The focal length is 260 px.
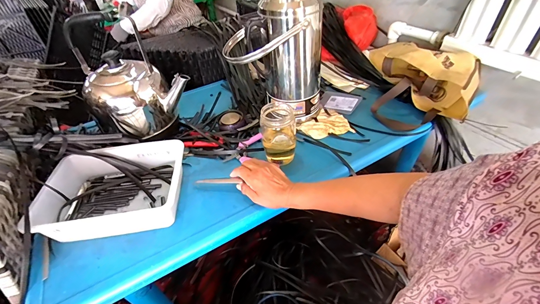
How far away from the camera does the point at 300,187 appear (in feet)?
1.706

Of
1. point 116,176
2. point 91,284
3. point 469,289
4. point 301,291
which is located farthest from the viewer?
point 301,291

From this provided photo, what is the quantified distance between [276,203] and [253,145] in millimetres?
205

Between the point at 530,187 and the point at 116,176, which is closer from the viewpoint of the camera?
the point at 530,187

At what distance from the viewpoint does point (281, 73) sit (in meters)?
0.693

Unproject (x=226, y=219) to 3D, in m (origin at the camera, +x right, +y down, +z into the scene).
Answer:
(-0.089, 0.137, 0.534)

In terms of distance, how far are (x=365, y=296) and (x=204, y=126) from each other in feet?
2.315

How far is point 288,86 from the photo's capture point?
0.718 metres

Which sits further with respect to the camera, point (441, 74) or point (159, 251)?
point (441, 74)

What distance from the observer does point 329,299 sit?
80.7 centimetres

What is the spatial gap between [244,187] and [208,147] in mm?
207

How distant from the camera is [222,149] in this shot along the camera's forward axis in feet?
2.242

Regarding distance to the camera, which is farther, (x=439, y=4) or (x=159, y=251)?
(x=439, y=4)

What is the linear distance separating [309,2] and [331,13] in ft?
1.713

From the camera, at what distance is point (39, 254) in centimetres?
49.5

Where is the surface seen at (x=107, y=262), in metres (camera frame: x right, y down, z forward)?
(-0.299, 0.202, 0.481)

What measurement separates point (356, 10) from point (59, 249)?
1.163m

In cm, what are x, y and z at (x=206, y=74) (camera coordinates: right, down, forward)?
(-22.4, -27.4, 92.7)

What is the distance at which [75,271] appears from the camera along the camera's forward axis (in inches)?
18.46

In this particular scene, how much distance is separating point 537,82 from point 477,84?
14.4cm

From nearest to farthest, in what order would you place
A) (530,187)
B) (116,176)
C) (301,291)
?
(530,187), (116,176), (301,291)

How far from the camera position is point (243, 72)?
2.881ft

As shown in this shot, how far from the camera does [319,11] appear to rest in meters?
0.603
